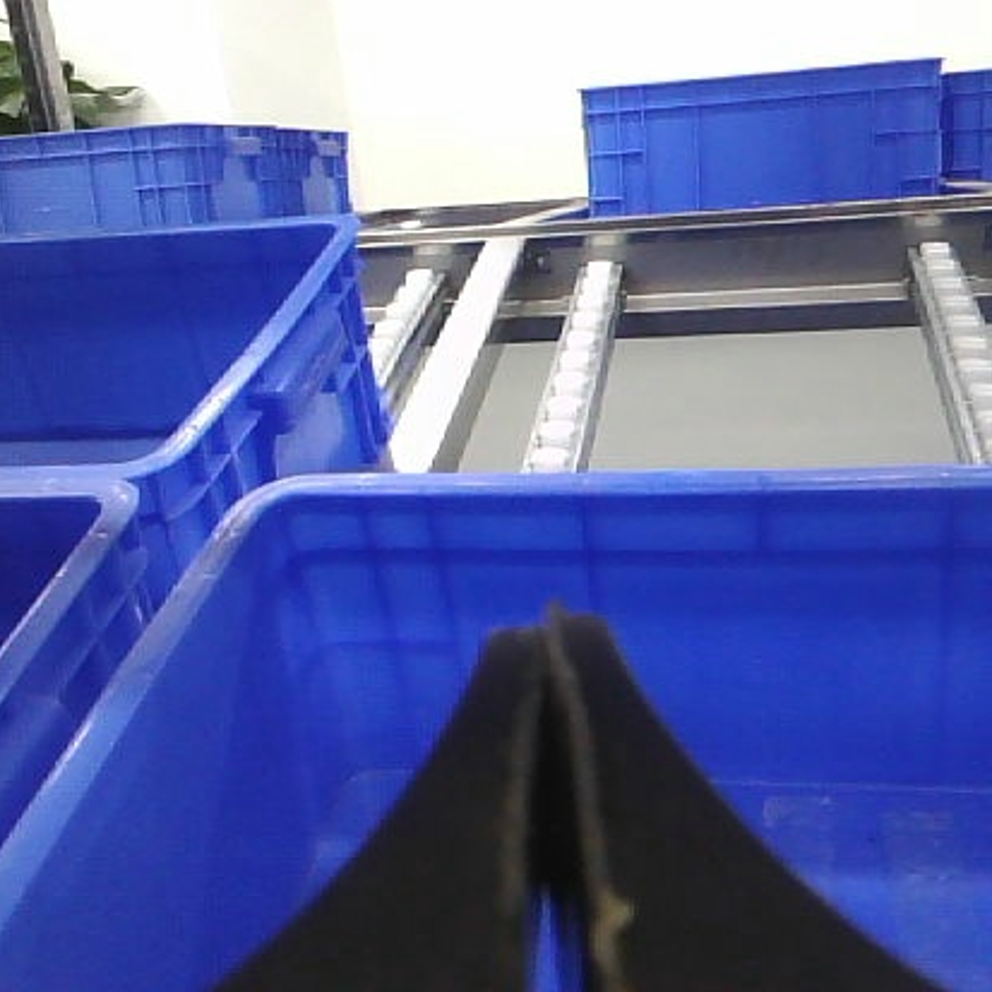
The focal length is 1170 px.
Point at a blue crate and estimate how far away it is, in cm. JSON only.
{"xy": [837, 133], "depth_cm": 135.3}
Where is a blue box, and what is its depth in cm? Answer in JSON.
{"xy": [181, 174], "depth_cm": 153.8}
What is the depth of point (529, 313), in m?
1.077
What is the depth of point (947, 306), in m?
0.917
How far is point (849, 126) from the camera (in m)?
1.348
